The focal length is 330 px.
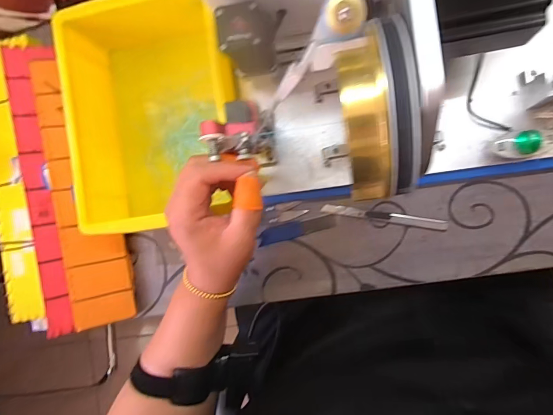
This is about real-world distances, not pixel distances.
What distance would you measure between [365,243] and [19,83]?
47.3cm

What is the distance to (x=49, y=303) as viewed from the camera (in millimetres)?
440

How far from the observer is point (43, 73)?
0.432 m

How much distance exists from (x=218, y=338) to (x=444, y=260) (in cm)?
26.1

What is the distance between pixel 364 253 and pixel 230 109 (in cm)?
21.9

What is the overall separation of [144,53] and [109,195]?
0.196m

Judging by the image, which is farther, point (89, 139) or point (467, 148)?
point (89, 139)

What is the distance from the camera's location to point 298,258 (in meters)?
0.404

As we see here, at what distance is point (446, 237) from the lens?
0.360 meters

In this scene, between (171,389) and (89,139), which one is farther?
(89,139)

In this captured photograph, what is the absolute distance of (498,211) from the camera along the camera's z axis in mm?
349

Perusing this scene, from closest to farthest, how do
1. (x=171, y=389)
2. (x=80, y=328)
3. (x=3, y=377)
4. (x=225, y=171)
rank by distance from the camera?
(x=225, y=171) → (x=171, y=389) → (x=80, y=328) → (x=3, y=377)

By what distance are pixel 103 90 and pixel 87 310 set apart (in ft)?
0.880

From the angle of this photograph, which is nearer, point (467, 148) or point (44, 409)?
point (467, 148)

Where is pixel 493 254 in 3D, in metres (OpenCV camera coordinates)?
(0.242, 0.053, 0.350)

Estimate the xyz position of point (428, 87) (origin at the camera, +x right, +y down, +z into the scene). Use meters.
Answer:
(0.082, -0.065, 0.172)

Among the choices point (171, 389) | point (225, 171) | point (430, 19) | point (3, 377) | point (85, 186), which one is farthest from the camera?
point (3, 377)

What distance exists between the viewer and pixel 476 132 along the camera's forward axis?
1.091ft

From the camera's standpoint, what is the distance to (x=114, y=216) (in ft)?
1.371

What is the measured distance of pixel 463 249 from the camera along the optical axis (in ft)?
1.170

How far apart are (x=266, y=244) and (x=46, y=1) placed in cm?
42.3

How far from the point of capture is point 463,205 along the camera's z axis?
1.171 feet

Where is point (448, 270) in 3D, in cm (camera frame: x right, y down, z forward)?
(19.6, 7.2, 36.2)
